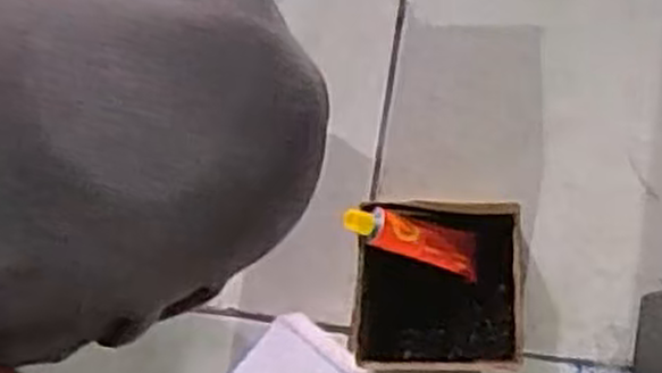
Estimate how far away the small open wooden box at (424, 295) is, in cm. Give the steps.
Edges: (356, 284), (523, 284)
Actual size: about 10.1 cm
Size in the image = 523 - 356 = 167 px
Focal length: about 900 px
Distance = focal length * actual size / size in the image = 900 * 10.1 / 167 = 54.4 cm
